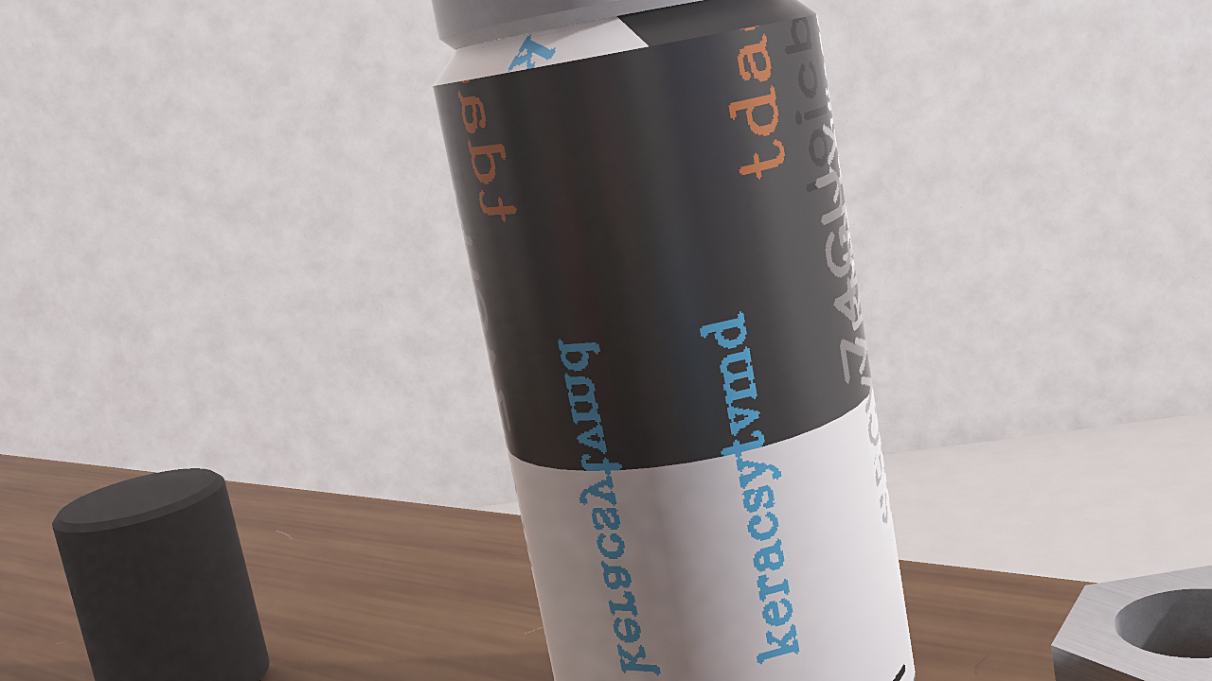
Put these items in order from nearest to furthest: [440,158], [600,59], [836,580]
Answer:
[600,59] < [836,580] < [440,158]

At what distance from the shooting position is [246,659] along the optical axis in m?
0.301

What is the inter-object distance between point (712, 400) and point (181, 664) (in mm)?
145

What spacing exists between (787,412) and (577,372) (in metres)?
0.032

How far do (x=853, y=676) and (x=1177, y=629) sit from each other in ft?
0.173

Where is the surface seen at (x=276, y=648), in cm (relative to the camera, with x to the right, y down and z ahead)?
(-7.6, 7.1, 32.5)

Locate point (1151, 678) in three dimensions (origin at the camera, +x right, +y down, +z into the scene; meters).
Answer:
(0.077, 0.048, 0.198)

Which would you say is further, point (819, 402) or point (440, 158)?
point (440, 158)

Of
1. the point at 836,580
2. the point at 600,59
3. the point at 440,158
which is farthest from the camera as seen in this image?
the point at 440,158

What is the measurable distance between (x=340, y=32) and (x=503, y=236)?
3118 mm

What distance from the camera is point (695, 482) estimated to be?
21.0 centimetres

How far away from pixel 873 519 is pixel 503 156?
0.083 meters

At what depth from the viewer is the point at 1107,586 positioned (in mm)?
229

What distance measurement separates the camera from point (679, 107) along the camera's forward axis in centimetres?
19.9

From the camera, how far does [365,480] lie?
3.441 m

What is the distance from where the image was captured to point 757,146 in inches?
8.04

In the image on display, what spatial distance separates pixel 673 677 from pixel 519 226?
74 millimetres

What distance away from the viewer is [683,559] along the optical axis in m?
0.213

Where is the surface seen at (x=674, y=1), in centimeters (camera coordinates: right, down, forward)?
(1.0, -4.8, 20.0)

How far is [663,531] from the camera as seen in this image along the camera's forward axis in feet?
0.696

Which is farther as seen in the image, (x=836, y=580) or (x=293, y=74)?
(x=293, y=74)

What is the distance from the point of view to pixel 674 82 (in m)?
0.198
